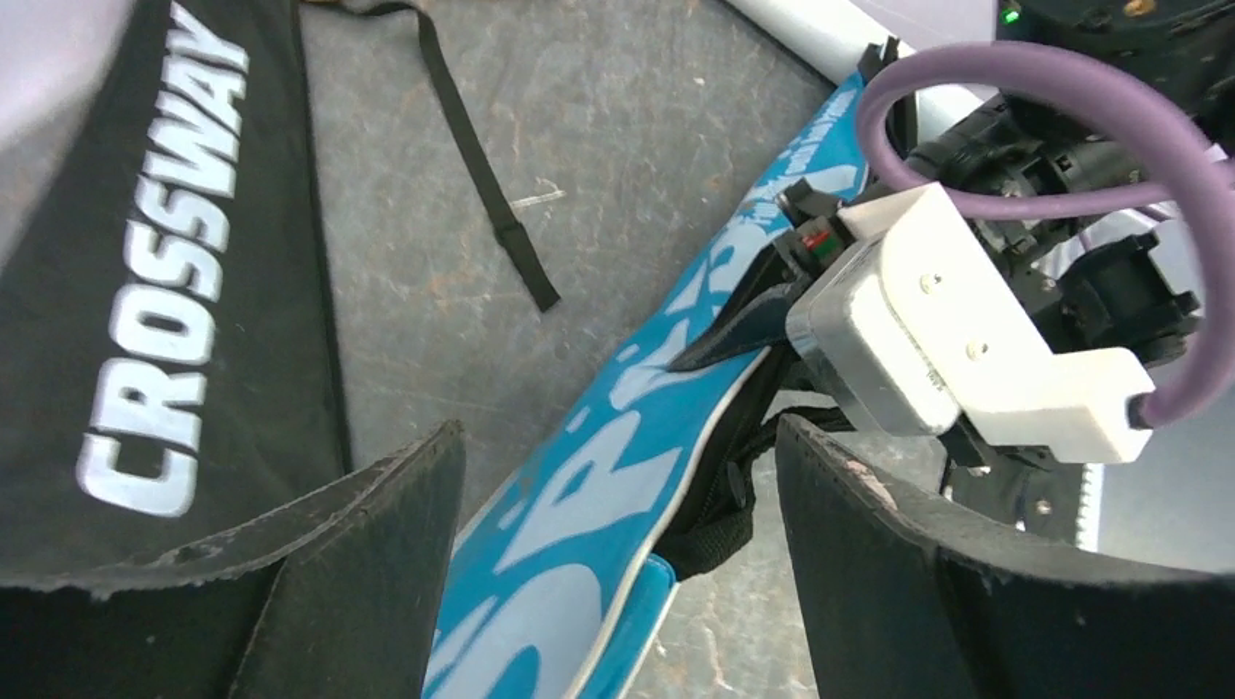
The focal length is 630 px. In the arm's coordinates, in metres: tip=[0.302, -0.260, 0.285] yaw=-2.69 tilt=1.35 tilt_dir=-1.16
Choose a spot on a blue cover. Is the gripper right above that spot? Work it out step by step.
Blue cover: at (624, 476)
Spot straight below the gripper: (575, 511)
Error right in the image: about 0.017 m
Error up in the image: about 0.012 m
Image right, in the arm's axes = (cos(yaw), sin(yaw)) = (cos(-2.69), sin(-2.69)) = (-0.900, -0.436)
Image up, in the arm's axes = (-sin(yaw), cos(yaw)) = (0.436, -0.900)
Move = error right * image right + error up * image up = 0.017 * (-0.900, -0.436) + 0.012 * (0.436, -0.900) = (-0.010, -0.018) m
New position = tip + move = (0.302, -0.260) + (-0.010, -0.018) = (0.292, -0.278) m
Length of the move = sqrt((-0.010)^2 + (-0.018)^2) = 0.021 m
Lined up (within 0.02 m)? 0.021 >= 0.02, so no
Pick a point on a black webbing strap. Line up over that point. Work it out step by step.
Black webbing strap: at (507, 226)
Spot straight below the gripper: (575, 511)
Error right in the image: about -0.042 m
Error up in the image: about 0.254 m
Image right, in the arm's axes = (cos(yaw), sin(yaw)) = (cos(-2.69), sin(-2.69)) = (-0.900, -0.436)
Image up, in the arm's axes = (-sin(yaw), cos(yaw)) = (0.436, -0.900)
Move = error right * image right + error up * image up = -0.042 * (-0.900, -0.436) + 0.254 * (0.436, -0.900) = (0.149, -0.210) m
New position = tip + move = (0.302, -0.260) + (0.149, -0.210) = (0.451, -0.470) m
Length of the move = sqrt(0.149^2 + (-0.210)^2) = 0.257 m
Already lined up (within 0.02 m)? 0.257 >= 0.02, so no
